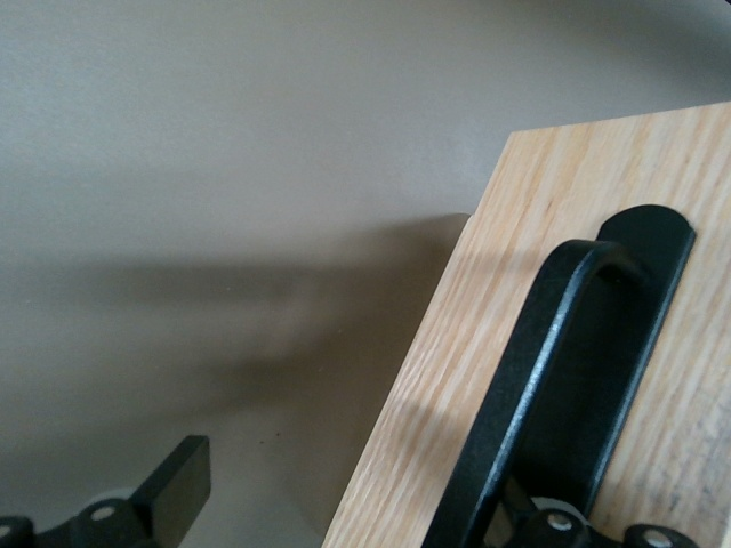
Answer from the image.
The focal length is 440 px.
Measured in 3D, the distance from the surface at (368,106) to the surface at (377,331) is 18 cm.
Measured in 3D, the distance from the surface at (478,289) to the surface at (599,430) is 8 cm.
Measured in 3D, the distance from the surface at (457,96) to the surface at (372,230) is 14 cm.
